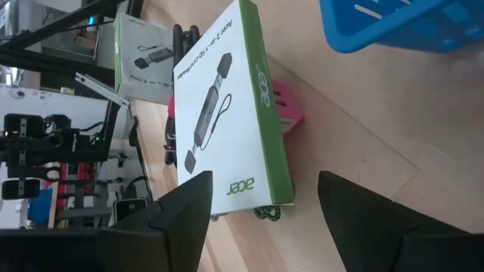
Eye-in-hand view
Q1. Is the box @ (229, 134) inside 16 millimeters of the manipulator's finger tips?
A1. no

